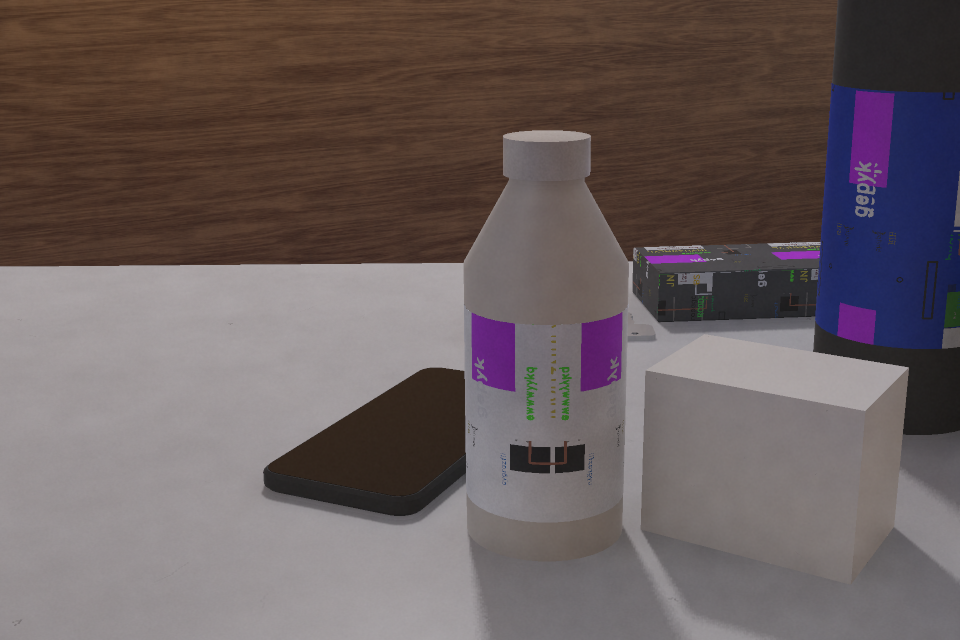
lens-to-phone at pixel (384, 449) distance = 506 mm
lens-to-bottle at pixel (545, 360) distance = 406 mm
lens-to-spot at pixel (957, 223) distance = 512 mm
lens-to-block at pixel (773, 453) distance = 412 mm
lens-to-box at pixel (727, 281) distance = 709 mm
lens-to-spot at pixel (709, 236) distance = 3487 mm
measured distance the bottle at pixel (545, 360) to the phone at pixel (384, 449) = 124 mm
